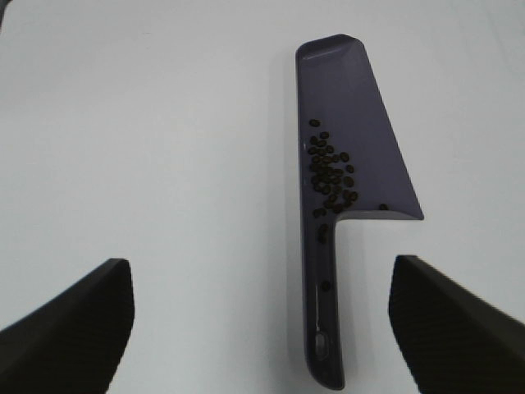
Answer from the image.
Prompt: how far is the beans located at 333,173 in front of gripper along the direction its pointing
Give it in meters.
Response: Approximately 0.294 m

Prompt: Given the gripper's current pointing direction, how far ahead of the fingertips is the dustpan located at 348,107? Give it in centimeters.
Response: Approximately 35.5 cm

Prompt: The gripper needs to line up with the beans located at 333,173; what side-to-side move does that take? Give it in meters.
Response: Right by 0.080 m

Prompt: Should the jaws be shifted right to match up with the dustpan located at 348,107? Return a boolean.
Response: True

